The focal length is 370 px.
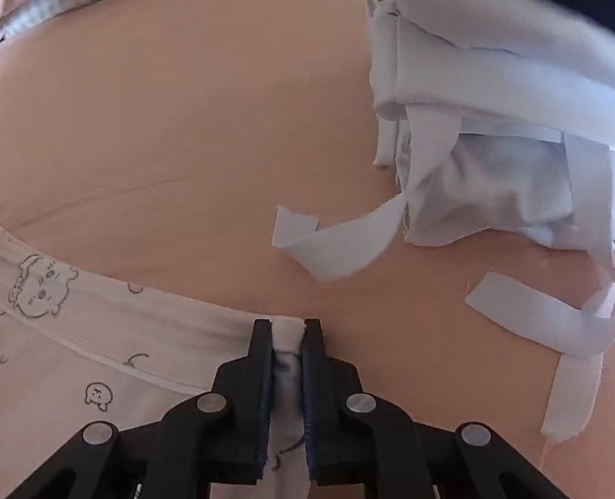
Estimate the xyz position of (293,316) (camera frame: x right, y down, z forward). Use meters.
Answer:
(-0.005, 0.024, 0.129)

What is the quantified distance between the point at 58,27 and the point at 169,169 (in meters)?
0.485

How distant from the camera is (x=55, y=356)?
0.128 m

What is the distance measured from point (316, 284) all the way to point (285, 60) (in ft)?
0.513

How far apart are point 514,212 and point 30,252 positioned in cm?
22.6

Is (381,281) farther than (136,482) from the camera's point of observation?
Yes

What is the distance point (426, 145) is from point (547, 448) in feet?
0.352

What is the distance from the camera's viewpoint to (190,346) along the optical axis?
125mm

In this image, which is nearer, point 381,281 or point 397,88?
point 397,88

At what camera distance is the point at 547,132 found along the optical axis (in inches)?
3.70

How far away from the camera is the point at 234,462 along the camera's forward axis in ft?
0.216

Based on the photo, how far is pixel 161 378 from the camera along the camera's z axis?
0.394ft

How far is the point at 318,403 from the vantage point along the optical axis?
0.083 meters

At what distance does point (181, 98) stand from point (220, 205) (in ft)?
0.325

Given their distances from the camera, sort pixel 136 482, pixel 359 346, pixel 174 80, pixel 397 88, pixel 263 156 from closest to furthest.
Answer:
pixel 136 482
pixel 397 88
pixel 359 346
pixel 263 156
pixel 174 80

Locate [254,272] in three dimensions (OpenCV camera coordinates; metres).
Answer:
(-0.020, 0.009, 0.141)

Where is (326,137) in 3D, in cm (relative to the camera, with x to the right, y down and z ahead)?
(1.0, -5.4, 17.4)

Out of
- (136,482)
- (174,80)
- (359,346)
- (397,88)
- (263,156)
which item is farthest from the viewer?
(174,80)

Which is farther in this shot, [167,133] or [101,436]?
[167,133]

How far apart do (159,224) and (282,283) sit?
0.222 ft

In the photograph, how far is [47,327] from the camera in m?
0.135

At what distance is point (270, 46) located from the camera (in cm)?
22.8

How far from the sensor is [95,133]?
21.1cm
